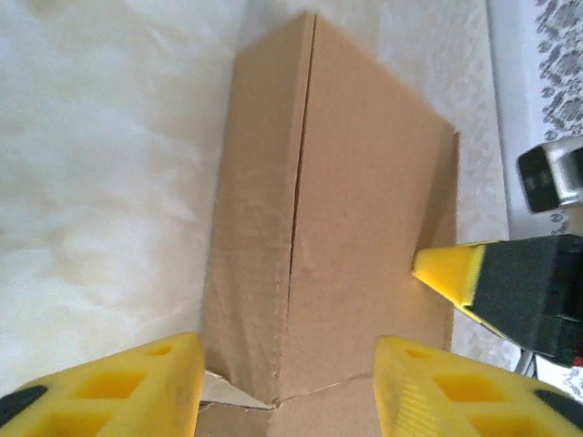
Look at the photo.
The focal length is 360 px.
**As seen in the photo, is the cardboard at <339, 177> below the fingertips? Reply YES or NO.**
NO

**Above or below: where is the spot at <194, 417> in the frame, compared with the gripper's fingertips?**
below

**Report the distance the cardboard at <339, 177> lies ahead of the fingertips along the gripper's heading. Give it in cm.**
8.0

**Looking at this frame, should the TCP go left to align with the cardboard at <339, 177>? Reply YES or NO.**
NO

